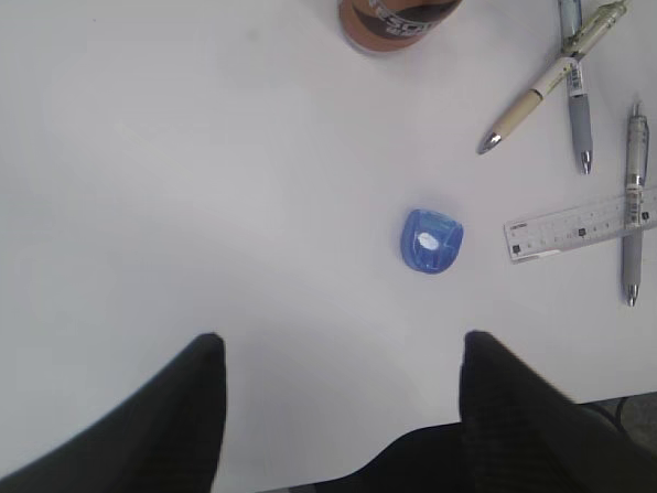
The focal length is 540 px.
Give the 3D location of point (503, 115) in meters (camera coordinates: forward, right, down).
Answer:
(0.377, 0.122, -0.092)

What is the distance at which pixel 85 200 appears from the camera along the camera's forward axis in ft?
1.06

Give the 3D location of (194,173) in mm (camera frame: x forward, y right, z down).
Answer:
(334, -83, -45)

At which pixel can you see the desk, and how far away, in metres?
(203,203), 0.337 metres

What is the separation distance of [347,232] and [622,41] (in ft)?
0.82

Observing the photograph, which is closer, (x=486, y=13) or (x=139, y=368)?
(x=139, y=368)

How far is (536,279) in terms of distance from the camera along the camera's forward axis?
0.39 m

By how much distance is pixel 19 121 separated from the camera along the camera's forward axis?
0.31 m

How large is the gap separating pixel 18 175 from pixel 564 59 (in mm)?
354

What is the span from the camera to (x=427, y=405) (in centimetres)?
37.7

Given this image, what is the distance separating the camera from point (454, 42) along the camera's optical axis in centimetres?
36.7

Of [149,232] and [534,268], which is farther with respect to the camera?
[534,268]

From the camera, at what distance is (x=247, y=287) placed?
1.134 feet

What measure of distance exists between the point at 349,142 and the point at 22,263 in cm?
20.8

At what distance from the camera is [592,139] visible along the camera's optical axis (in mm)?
384

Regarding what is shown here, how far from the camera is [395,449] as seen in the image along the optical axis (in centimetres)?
37.4

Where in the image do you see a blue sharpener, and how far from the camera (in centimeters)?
(432,242), 35.0 centimeters

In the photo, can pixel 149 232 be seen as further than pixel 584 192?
No

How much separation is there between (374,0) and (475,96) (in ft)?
0.39
